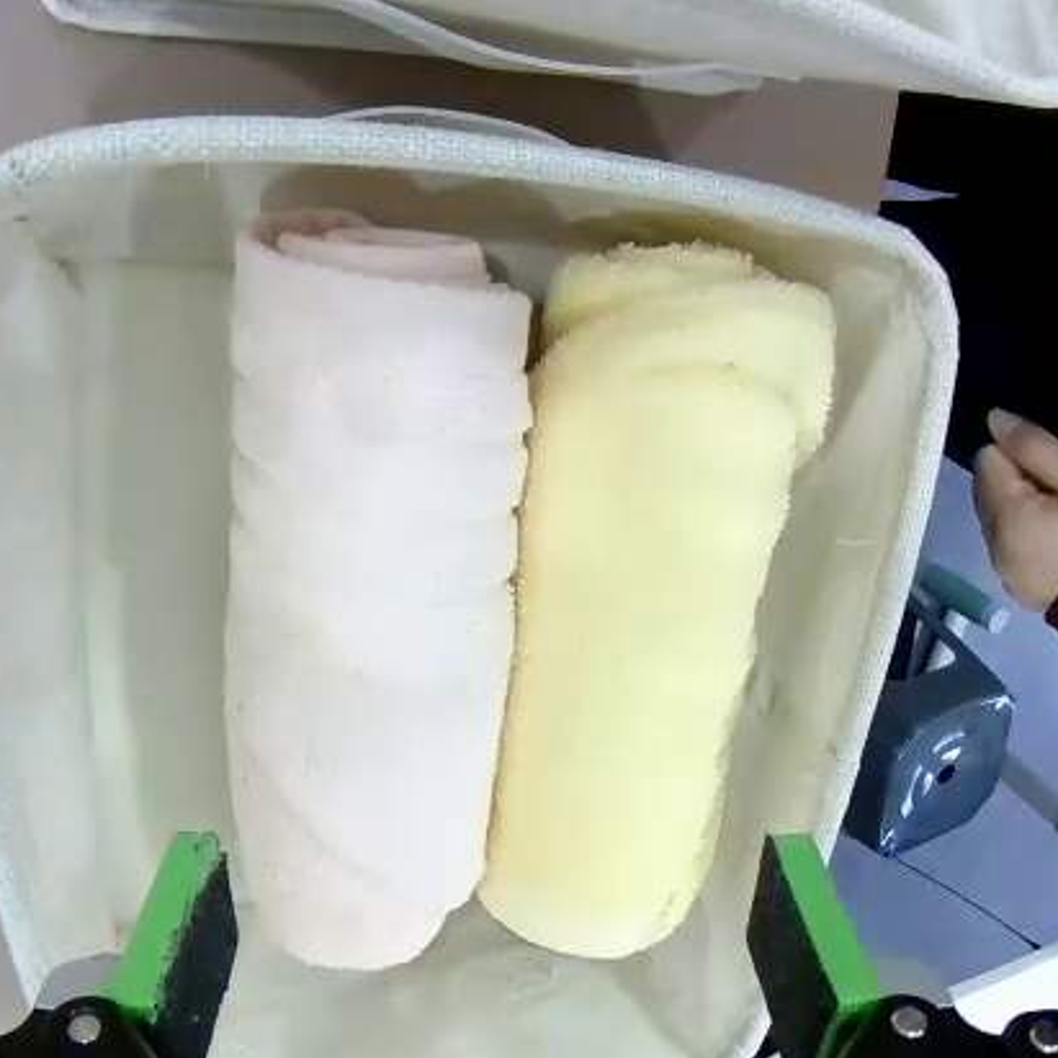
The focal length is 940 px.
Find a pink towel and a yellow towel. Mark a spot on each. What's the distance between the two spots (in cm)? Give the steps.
Pink towel: at (366, 616), depth ≈ 21.7 cm
Yellow towel: at (649, 616), depth ≈ 23.6 cm
Gap across the image ≈ 6.9 cm
Depth gap = 23.6 - 21.7 = 1.9 cm
Straight-line distance = sqrt(gap across the image^2 + depth gap^2) = sqrt(6.9^2 + 1.9^2) = 7.2 cm
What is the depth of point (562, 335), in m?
0.212
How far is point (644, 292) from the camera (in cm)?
19.5
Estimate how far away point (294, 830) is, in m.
0.251
